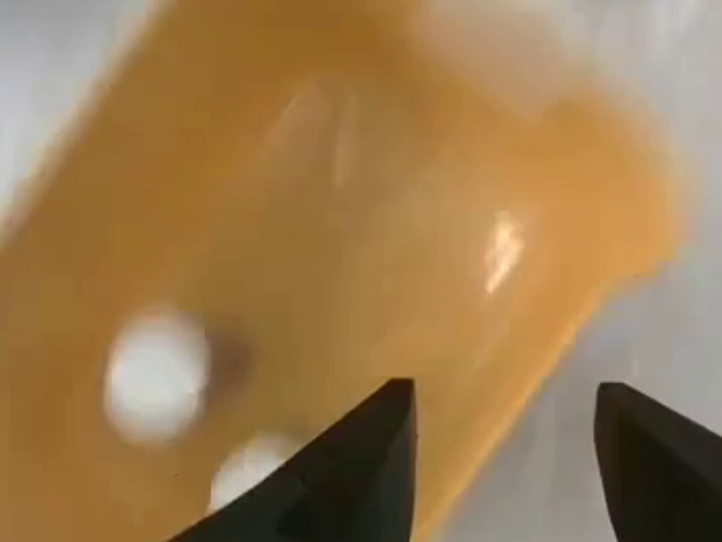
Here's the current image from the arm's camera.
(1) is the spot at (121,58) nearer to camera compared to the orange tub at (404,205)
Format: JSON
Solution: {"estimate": true}
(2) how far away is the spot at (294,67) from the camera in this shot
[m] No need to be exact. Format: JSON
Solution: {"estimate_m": 0.23}
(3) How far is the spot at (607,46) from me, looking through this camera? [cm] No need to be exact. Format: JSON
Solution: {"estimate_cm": 24}
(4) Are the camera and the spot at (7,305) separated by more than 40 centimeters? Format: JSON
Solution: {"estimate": false}
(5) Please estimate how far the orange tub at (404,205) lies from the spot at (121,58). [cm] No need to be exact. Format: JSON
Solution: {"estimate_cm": 11}
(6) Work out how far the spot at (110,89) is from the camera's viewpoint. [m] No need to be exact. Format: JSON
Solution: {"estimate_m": 0.17}
